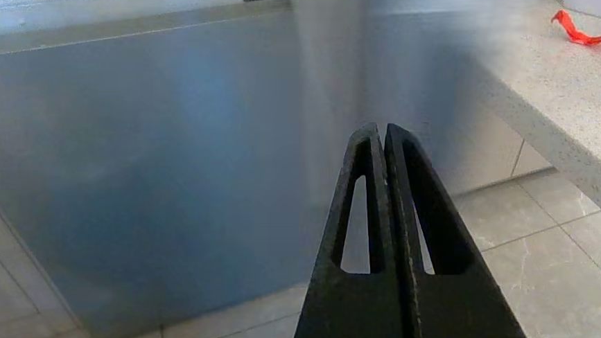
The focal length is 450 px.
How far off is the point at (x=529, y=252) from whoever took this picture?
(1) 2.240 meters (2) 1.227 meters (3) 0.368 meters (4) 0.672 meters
2
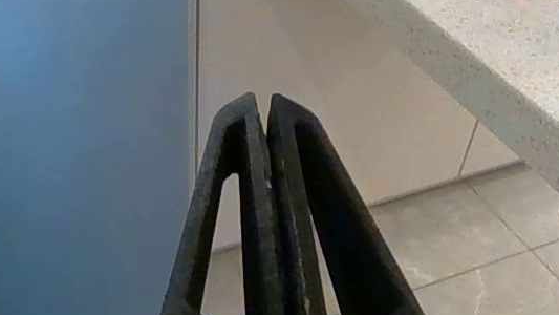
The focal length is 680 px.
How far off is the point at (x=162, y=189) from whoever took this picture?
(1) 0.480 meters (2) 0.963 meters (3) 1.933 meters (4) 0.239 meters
2
